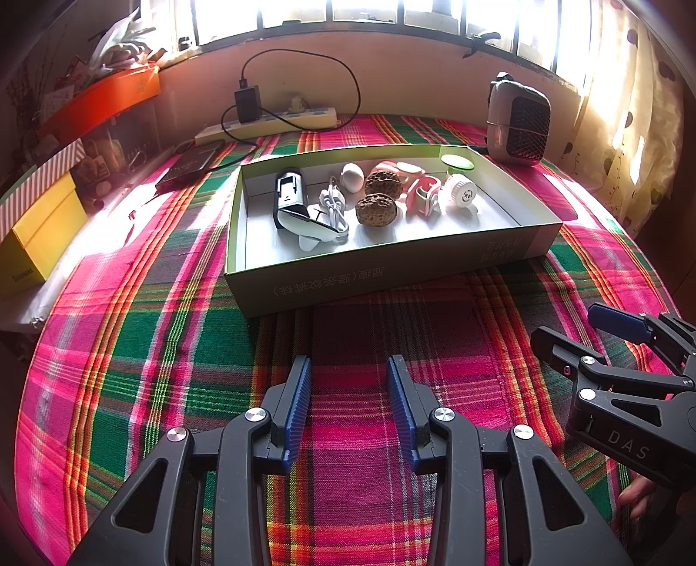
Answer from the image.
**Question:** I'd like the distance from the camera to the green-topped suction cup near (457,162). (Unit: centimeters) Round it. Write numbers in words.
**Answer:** Twenty-two centimetres.

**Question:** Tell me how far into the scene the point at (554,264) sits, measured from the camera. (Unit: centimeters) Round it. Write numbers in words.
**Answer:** Eighteen centimetres.

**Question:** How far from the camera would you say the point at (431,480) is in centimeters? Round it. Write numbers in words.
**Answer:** Nine centimetres.

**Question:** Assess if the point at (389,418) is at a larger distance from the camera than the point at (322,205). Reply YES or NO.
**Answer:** NO.

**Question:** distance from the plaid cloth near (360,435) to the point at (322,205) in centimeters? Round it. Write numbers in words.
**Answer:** Eighteen centimetres.

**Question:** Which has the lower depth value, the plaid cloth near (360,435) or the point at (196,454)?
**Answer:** The point at (196,454).

